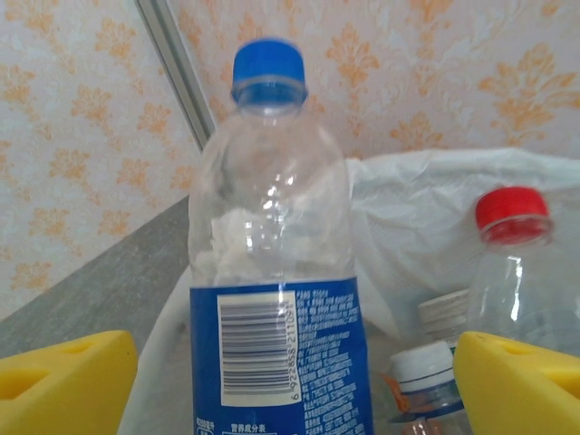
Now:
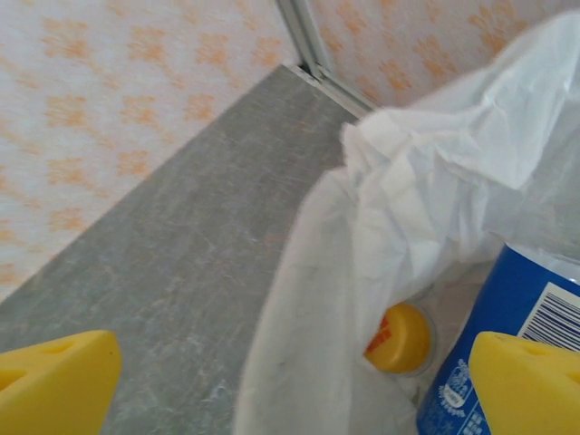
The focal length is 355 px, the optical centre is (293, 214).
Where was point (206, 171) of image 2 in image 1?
[113, 284]
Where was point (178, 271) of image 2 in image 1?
hidden
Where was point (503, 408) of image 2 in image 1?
on the gripper
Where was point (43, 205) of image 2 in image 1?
out of view
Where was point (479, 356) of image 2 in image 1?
on the gripper
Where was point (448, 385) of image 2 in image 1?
moved
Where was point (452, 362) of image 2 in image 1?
moved
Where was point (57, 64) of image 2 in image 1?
out of view
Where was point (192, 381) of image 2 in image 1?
out of view
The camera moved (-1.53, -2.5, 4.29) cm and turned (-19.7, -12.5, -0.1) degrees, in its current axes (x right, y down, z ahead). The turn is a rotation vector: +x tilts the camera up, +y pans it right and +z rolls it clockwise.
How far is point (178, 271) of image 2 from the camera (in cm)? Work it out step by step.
Same point in image 1: hidden, so can't triangulate
Depth ≈ 49.1 cm
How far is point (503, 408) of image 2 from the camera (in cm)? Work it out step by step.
Same point in image 1: it moves with the camera, so can't triangulate
Depth ≈ 8.0 cm
